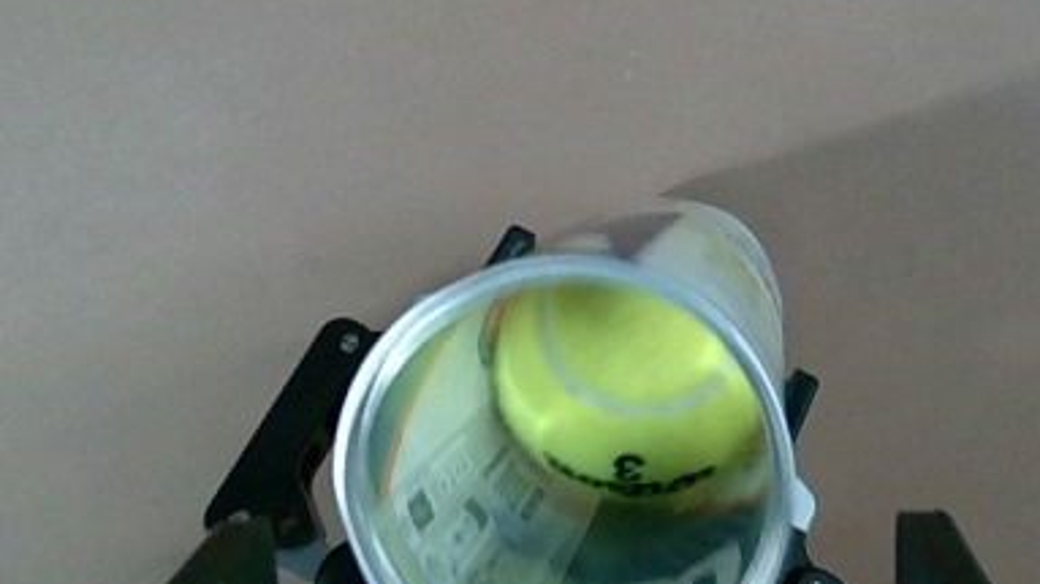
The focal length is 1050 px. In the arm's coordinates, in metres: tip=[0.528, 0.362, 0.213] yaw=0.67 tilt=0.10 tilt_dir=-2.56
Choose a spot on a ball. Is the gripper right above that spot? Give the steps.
Ball: at (625, 392)
Where the gripper would land: (625, 425)
Offset right in the image: about -0.001 m
Offset up in the image: about 0.006 m
Image right, in the arm's axes = (cos(yaw), sin(yaw)) = (cos(0.67), sin(0.67)) = (0.784, 0.621)
Image up, in the arm's axes = (-sin(yaw), cos(yaw)) = (-0.621, 0.784)
Move = offset right * image right + offset up * image up = -0.001 * (0.784, 0.621) + 0.006 * (-0.621, 0.784) = (-0.005, 0.004) m
Goal = tip + move = (0.528, 0.362) + (-0.005, 0.004) = (0.523, 0.366) m
Distance to move = sqrt((-0.005)^2 + 0.004^2) = 0.006 m
Lined up (within 0.02 m)? 0.006 < 0.02, so yes
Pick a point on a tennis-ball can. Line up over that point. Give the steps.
Tennis-ball can: at (563, 460)
Where the gripper would land: (625, 425)
Offset right in the image: about -0.012 m
Offset up in the image: about -0.007 m
Image right, in the arm's axes = (cos(yaw), sin(yaw)) = (cos(0.67), sin(0.67)) = (0.784, 0.621)
Image up, in the arm's axes = (-sin(yaw), cos(yaw)) = (-0.621, 0.784)
Move = offset right * image right + offset up * image up = -0.012 * (0.784, 0.621) + (-0.007) * (-0.621, 0.784) = (-0.005, -0.013) m
Goal = tip + move = (0.528, 0.362) + (-0.005, -0.013) = (0.523, 0.349) m
Distance to move = sqrt((-0.005)^2 + (-0.013)^2) = 0.014 m
Lined up already (within 0.02 m)? 0.014 < 0.02, so yes
